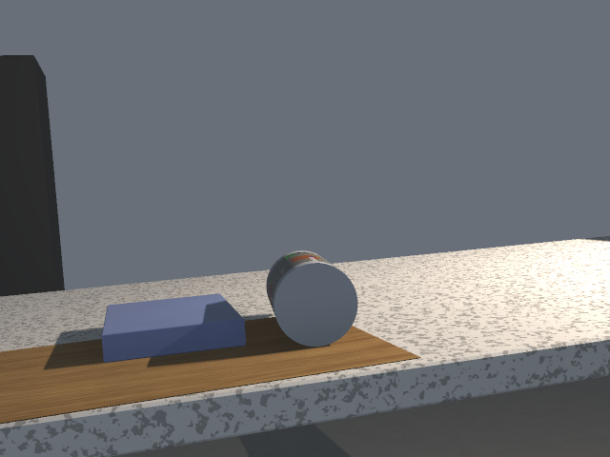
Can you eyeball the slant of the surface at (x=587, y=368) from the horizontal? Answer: around 90 deg
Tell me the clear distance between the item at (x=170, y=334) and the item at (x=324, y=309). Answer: around 24 mm
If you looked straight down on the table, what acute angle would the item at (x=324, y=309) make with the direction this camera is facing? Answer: around 6 deg
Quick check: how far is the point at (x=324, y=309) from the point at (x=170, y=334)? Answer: around 123 mm
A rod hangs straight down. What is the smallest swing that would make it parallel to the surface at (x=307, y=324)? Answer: around 0 deg
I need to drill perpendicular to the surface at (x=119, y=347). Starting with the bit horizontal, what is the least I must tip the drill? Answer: around 0 deg
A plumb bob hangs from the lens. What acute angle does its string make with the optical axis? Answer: around 86 deg
